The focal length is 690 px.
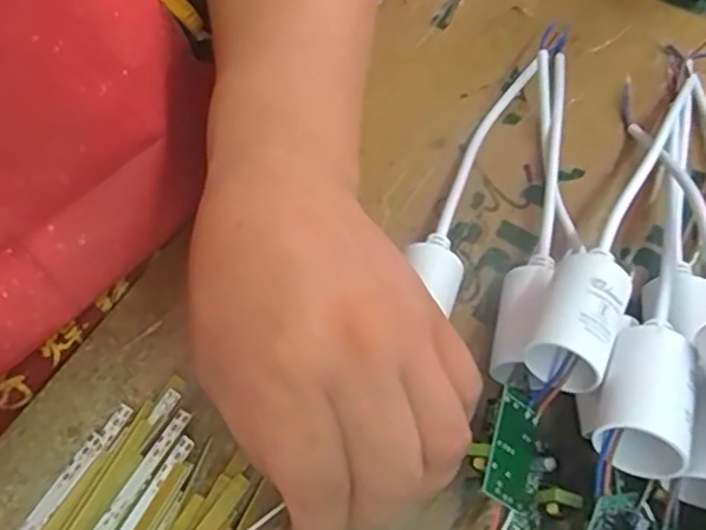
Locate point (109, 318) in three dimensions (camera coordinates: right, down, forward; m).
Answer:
(-0.105, 0.023, 0.295)

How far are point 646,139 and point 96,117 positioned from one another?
25.0cm

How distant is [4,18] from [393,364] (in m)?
0.163

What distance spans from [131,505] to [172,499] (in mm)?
14

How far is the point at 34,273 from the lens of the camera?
9.80 inches

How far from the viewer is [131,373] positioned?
0.931ft

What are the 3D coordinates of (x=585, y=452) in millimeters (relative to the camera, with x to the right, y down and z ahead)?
(89, 72, 274)

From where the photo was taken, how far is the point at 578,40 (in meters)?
0.375

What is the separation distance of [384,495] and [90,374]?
0.138 metres

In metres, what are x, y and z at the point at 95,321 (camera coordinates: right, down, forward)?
(-0.109, 0.023, 0.290)

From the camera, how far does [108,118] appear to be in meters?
0.247

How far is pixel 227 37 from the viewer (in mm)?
283

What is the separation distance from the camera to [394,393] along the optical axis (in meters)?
0.214

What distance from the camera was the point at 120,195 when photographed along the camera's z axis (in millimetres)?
261

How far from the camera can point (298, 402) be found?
0.205 metres

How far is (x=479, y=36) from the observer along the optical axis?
37.8 centimetres

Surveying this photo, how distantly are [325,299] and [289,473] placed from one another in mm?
53

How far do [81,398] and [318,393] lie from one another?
4.89 inches
